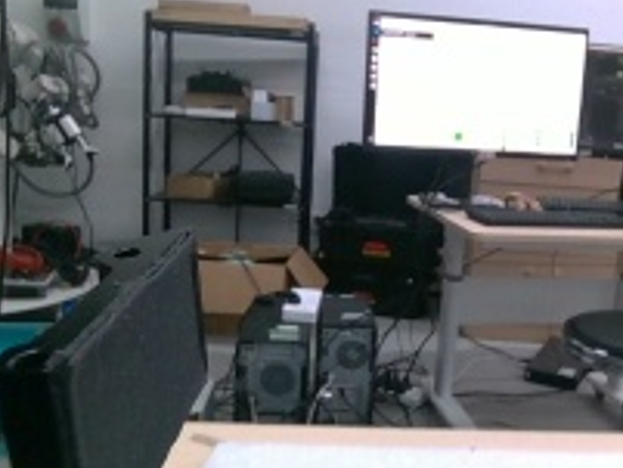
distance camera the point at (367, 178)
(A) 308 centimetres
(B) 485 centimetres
A

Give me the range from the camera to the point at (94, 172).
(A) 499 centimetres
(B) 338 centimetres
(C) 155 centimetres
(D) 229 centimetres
B

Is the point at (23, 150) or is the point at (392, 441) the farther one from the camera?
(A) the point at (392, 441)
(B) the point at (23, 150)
B

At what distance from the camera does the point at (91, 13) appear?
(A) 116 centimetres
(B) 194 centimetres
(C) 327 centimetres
C

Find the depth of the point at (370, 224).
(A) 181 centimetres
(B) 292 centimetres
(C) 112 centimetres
B

